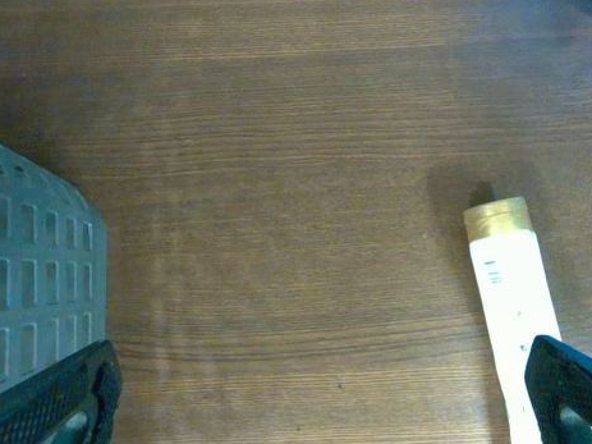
1. How much approach distance remains between the fingertips and the grey basket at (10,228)?
12.4 centimeters
2. Before grasping the grey basket, should you move the gripper right? Reply YES or NO.
NO
